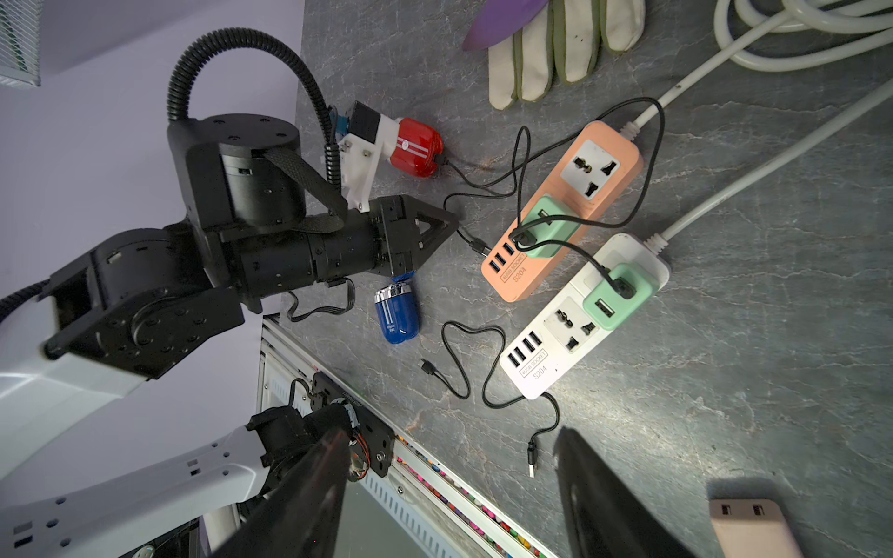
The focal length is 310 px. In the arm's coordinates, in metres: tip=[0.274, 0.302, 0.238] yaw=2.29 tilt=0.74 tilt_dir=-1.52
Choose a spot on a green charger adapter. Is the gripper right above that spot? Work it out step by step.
Green charger adapter: at (609, 308)
Spot straight below the gripper: (592, 331)
Offset right in the image ≈ 0.020 m
Offset up in the image ≈ 0.024 m
Image right, in the arm's axes = (cos(yaw), sin(yaw)) = (cos(2.29), sin(2.29)) = (-0.659, 0.752)
Image up, in the arm's axes = (-sin(yaw), cos(yaw)) = (-0.752, -0.659)
Move = offset right · image right + offset up · image up = 0.020 · (-0.659, 0.752) + 0.024 · (-0.752, -0.659) = (-0.031, -0.001) m
Goal = tip + move = (0.274, 0.302) + (-0.031, -0.001) = (0.243, 0.301) m
Distance to move = √((-0.031)² + (-0.001)²) = 0.031 m
Lined up (within 0.02 m)? 0.031 ≥ 0.02, so no
